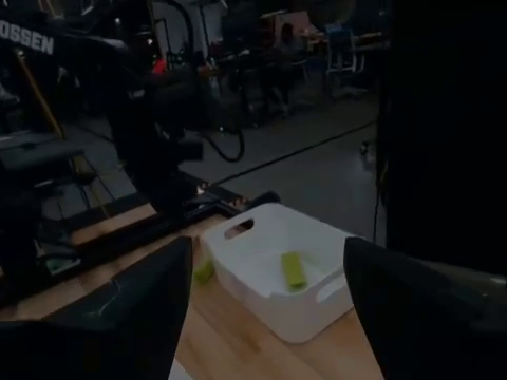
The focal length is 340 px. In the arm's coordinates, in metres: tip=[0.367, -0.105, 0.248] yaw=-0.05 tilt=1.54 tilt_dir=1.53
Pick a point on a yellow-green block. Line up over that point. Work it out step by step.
Yellow-green block: pixel (293, 267)
Where the gripper would land: below the image
Gap right in the image ≈ 0.025 m
Gap up in the image ≈ 0.319 m
Image right, in the arm's axes = (cos(yaw), sin(yaw)) = (cos(-0.05), sin(-0.05)) = (0.999, -0.050)
Image up, in the arm's axes = (-sin(yaw), cos(yaw)) = (0.050, 0.999)
Move = gap right · image right + gap up · image up = 0.025 · (0.999, -0.050) + 0.319 · (0.050, 0.999) = (0.041, 0.317) m
Target = tip + move = (0.367, -0.105) + (0.041, 0.317) = (0.408, 0.212) m
Distance to move = √(0.041² + 0.317²) = 0.320 m
Lined up already (within 0.02 m)? 0.320 ≥ 0.02, so no
